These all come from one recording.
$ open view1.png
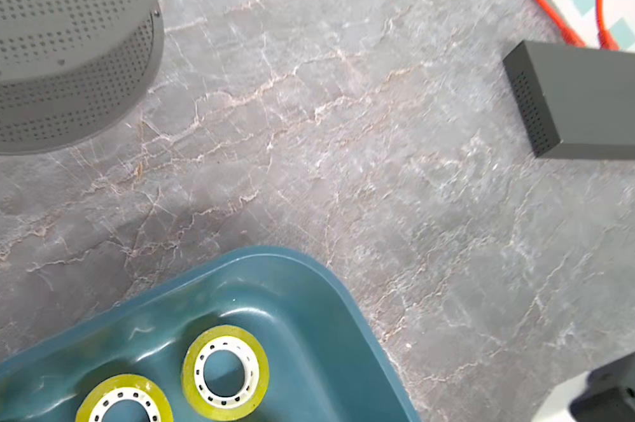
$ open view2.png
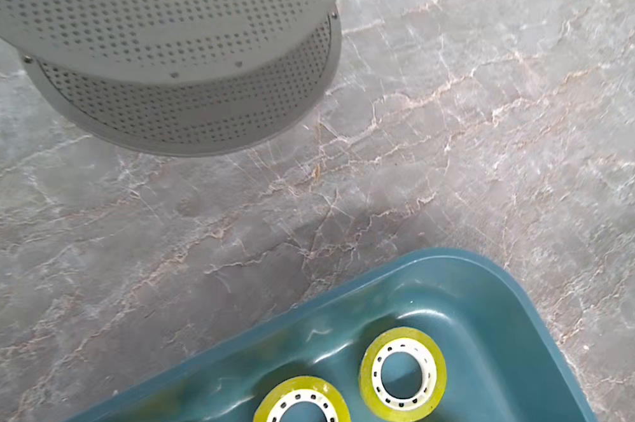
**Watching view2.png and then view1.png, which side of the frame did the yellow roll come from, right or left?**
right

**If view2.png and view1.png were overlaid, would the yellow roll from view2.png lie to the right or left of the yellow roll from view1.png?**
right

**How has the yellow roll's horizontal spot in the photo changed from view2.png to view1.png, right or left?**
left

